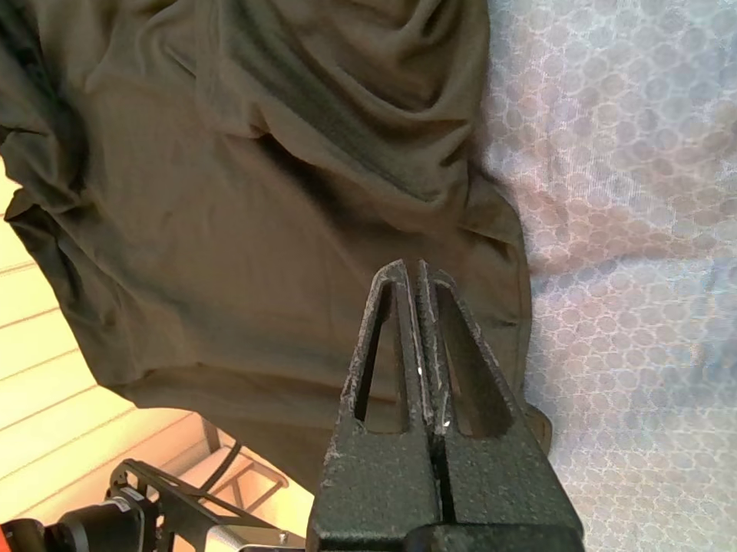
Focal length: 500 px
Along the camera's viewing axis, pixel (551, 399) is 8 inches out.
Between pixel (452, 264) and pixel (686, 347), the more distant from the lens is pixel (452, 264).
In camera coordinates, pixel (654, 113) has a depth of 6 inches.
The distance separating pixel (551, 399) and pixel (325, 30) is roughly 7 inches.
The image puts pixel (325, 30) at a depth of 8 inches.
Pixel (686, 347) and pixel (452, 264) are 4 inches apart.
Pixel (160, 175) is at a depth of 13 inches.
